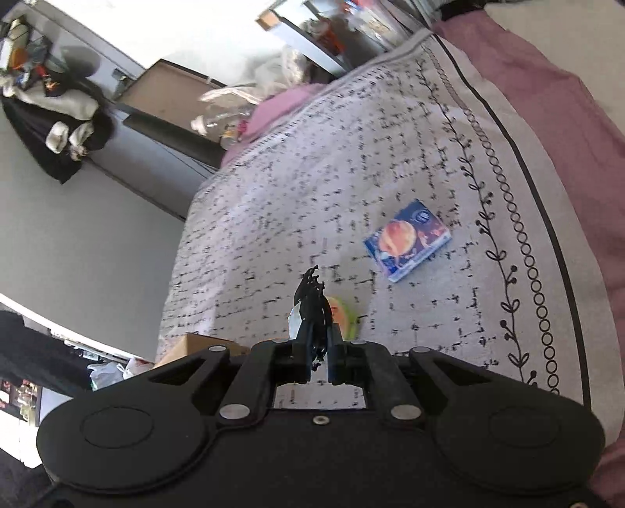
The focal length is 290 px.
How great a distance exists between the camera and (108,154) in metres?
1.216

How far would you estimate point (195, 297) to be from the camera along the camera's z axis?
0.541m

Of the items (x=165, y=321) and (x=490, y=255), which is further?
(x=165, y=321)

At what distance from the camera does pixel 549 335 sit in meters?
0.165

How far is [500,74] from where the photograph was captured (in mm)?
274

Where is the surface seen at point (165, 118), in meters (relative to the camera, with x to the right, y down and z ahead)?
(-0.494, -0.439, 0.753)

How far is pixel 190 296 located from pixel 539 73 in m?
0.693

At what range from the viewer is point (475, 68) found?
31.7 cm

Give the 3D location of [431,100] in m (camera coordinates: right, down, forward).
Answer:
(0.152, -0.218, 0.342)

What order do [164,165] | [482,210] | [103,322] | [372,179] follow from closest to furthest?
[482,210]
[372,179]
[103,322]
[164,165]

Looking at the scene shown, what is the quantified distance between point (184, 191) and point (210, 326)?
1.313m

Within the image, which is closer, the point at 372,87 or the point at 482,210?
the point at 482,210

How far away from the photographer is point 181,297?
581mm

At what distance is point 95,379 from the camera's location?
1.143 m

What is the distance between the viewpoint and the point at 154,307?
4.658 ft

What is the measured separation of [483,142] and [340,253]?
20.5cm

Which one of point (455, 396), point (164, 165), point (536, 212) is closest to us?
point (455, 396)

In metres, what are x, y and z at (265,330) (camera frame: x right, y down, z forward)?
(-0.071, 0.091, 0.357)

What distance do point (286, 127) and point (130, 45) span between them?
0.908m

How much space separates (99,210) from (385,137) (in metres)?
1.595

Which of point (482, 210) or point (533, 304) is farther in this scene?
point (482, 210)

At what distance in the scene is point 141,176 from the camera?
1.389 m

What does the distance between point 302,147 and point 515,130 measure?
0.355 meters
